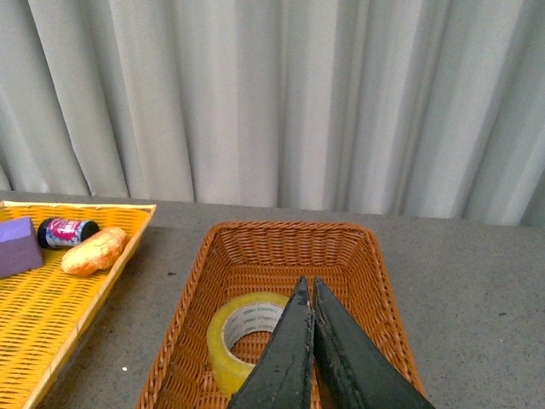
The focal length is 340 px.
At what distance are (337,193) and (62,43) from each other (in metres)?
0.541

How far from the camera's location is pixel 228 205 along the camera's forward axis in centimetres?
69.7

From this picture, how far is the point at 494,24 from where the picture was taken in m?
0.490

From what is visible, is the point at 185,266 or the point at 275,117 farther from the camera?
the point at 275,117

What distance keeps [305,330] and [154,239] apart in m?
0.560

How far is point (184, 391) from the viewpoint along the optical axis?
0.327m

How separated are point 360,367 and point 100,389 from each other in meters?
0.391

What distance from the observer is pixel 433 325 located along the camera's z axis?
42.8 centimetres

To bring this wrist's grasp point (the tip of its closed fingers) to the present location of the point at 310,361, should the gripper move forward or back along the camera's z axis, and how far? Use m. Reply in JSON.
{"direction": "back", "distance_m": 0.030}

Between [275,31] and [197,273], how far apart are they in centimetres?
38.5

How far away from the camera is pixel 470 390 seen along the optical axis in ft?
1.166

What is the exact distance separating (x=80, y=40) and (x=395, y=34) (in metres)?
0.504

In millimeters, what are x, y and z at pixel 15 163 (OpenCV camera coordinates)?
(-542, -96, 708)

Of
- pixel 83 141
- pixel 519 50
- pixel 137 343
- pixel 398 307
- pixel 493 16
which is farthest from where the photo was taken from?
pixel 83 141

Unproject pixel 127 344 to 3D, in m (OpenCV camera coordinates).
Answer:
(-0.176, 0.164, 0.406)

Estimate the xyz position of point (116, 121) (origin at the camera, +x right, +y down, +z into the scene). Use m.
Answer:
(-0.297, -0.166, 0.640)

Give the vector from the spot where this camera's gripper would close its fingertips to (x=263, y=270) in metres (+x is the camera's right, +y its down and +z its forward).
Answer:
(-0.022, 0.069, 0.402)

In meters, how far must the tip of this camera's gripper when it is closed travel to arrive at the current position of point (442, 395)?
0.348

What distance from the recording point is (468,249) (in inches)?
22.45

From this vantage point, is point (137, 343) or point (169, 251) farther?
point (169, 251)

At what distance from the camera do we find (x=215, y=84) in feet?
1.872

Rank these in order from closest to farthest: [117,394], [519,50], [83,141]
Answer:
[117,394] → [519,50] → [83,141]

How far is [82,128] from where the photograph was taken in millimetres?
613

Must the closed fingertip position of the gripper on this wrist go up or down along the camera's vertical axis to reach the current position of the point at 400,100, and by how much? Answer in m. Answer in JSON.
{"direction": "up", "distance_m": 0.201}

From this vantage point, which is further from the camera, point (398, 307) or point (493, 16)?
point (493, 16)

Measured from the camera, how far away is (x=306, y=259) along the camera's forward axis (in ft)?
1.681

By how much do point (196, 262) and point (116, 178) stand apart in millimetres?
363
